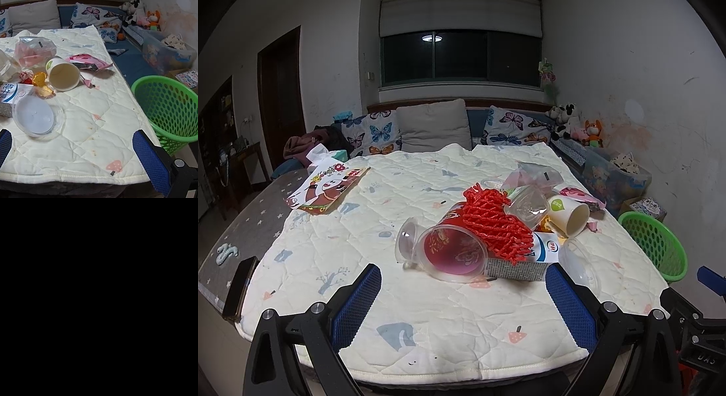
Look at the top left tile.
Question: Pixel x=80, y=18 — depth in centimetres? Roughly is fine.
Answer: 151

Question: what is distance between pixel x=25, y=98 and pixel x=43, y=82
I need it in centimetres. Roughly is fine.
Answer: 10

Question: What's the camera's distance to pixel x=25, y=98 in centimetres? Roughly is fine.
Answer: 25

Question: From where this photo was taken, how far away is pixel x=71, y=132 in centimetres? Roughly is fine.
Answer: 25

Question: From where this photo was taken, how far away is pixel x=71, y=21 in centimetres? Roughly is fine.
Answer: 156

